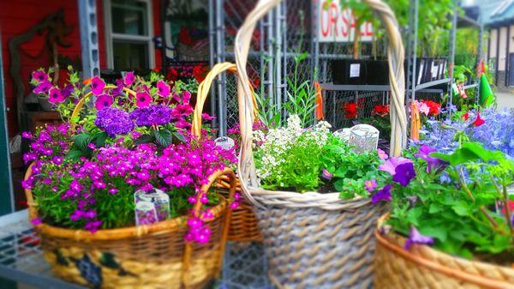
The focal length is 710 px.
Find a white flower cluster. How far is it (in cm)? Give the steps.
Location: (285, 142)
Opposite edges: (256, 171), (326, 122)
Size in pixels = √((326 - 256)² + (171 - 122)²) = 85 px
Actual size ≈ 17.5 cm
Depth = focal length × actual size / size in pixels = 710 × 17.5 / 85 = 146.2 cm
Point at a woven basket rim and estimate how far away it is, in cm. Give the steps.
Location: (115, 231)
Opposite edges: (29, 217), (218, 217)
Size in pixels = 218 - 29 = 189 px
Actual size ≈ 31.7 cm
Depth = focal length × actual size / size in pixels = 710 × 31.7 / 189 = 119.1 cm
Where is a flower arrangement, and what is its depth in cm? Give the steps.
Location: (121, 153)
Opposite edges: (26, 153), (236, 159)
Size in pixels = √((236 - 26)² + (159 - 153)²) = 210 px
Actual size ≈ 41.1 cm
Depth = focal length × actual size / size in pixels = 710 × 41.1 / 210 = 139.0 cm
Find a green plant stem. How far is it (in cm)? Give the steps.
Location: (473, 197)
Opposite edges: (458, 171), (495, 227)
Size in pixels = √((495 - 458)² + (227 - 171)²) = 67 px
Actual size ≈ 11.9 cm
Depth = focal length × actual size / size in pixels = 710 × 11.9 / 67 = 126.1 cm
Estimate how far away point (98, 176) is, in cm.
126.6
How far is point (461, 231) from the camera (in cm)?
111.8
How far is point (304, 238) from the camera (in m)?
1.235
